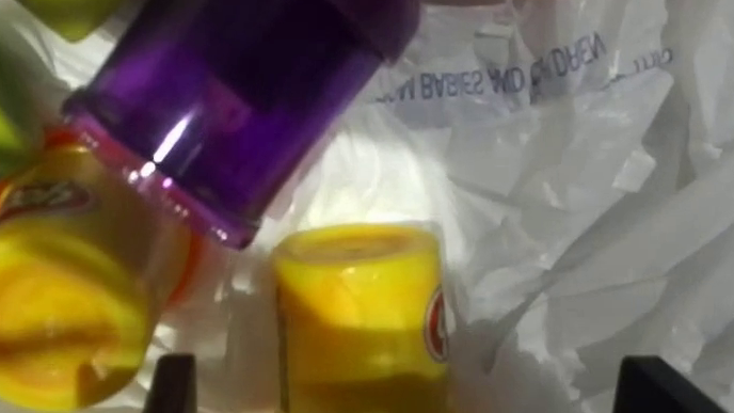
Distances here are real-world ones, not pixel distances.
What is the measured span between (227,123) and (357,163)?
0.170 ft

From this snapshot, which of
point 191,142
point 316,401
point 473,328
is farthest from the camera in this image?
point 473,328

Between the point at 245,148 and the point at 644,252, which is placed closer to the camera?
the point at 245,148

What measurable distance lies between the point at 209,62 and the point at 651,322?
124 millimetres

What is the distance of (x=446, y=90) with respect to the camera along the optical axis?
0.582 ft

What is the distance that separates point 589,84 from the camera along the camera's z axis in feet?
0.589

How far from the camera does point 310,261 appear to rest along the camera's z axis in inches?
6.72

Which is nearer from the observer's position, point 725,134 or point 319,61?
point 319,61

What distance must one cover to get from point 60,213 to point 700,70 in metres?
0.136

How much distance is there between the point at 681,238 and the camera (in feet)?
0.626

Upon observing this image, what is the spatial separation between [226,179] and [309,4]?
33 mm

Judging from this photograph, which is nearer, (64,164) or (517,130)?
(64,164)

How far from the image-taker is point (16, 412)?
17.0 cm

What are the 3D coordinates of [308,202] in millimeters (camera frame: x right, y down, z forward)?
(-14, -1, 183)

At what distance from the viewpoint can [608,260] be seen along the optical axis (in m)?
0.194

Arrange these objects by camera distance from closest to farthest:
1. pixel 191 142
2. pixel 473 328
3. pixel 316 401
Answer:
pixel 191 142 < pixel 316 401 < pixel 473 328

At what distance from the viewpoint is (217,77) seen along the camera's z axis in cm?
13.3

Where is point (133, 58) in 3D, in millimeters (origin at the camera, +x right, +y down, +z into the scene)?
(-41, -26, 135)

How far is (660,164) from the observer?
187mm

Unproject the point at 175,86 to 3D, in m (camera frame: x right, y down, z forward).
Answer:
(-0.033, -0.020, 0.132)

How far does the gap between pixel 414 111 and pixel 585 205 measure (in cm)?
4.6

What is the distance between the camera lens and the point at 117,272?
0.133 meters

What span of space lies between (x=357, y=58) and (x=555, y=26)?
0.175 ft
